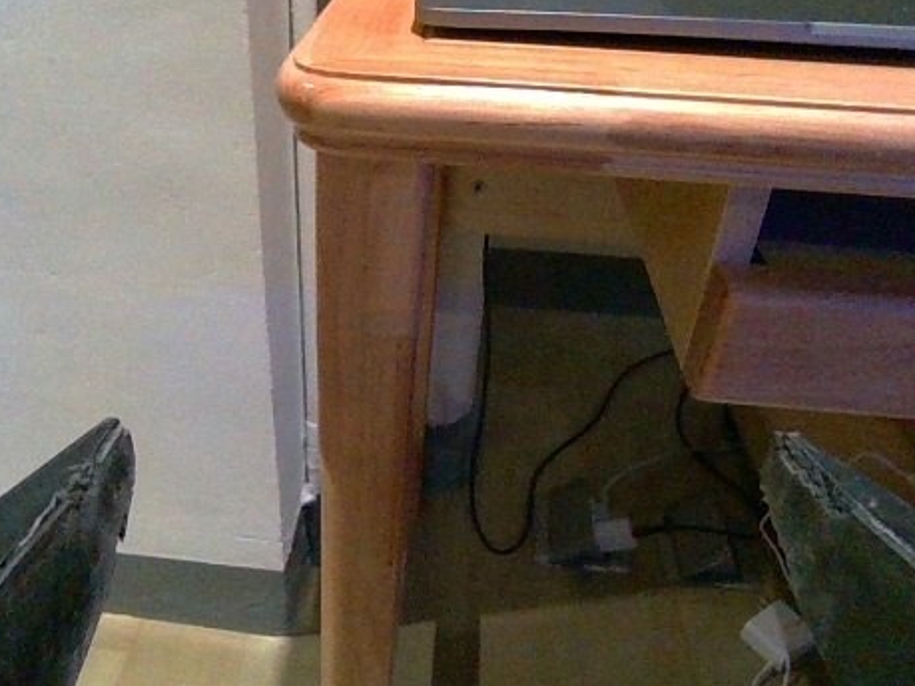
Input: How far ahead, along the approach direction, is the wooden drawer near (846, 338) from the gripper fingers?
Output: Projected onto the approach axis, the distance from the fingertips to the wooden drawer near (846, 338) comes to 14.4 cm.
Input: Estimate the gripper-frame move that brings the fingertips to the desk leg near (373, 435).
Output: The TCP reaches the desk leg near (373, 435) after a tool-frame translation of 0.9 cm to the left, 15.7 cm down and 18.8 cm forward.
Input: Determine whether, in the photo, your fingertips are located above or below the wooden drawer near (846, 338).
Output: In the photo, the fingertips are below the wooden drawer near (846, 338).
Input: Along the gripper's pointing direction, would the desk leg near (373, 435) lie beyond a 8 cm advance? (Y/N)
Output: Y
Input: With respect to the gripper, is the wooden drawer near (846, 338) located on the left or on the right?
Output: For alignment with the wooden drawer near (846, 338), the direction of travel is right.
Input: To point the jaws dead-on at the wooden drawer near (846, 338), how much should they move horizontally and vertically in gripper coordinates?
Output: In the end effector's frame, pointing the fingers straight at the wooden drawer near (846, 338) calls for a shift of 15.0 cm to the right and 7.8 cm down.
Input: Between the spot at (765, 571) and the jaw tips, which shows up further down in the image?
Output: The spot at (765, 571) is further down in the image.
